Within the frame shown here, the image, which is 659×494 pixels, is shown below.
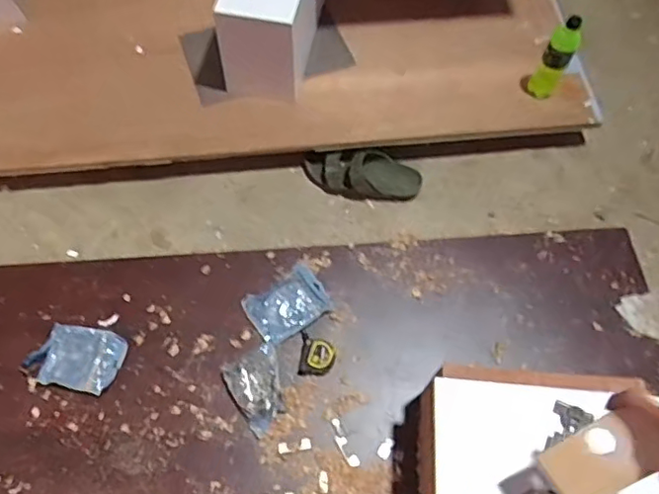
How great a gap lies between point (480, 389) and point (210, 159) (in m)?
0.81

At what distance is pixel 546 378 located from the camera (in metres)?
1.00

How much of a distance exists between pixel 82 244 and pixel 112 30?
610 millimetres

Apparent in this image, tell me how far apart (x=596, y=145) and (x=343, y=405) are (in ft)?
2.99

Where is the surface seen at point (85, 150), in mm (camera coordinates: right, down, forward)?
(-599, -236, 1392)

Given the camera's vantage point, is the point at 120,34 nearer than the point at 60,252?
No

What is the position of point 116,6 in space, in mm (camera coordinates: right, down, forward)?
(-593, -668, 1579)

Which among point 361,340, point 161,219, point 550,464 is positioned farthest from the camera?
point 161,219

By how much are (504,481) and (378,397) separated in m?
0.34

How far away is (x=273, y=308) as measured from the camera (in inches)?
49.83

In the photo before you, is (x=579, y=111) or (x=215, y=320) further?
(x=579, y=111)

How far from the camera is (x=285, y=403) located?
3.898 feet

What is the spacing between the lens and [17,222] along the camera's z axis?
4.647 ft

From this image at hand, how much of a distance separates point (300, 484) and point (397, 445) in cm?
20.7

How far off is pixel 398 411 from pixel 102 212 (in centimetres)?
85.4

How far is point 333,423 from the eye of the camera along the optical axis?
1181 millimetres

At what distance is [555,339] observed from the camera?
1259 millimetres

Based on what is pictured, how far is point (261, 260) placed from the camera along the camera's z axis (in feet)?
4.45

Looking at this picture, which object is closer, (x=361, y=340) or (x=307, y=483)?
(x=307, y=483)

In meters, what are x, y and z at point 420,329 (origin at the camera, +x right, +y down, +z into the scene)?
(0.196, 0.179, 1.273)

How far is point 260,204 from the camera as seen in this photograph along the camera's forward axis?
4.694ft

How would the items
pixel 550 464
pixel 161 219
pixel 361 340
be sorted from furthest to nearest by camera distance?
1. pixel 161 219
2. pixel 361 340
3. pixel 550 464

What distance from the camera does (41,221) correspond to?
1.42 meters
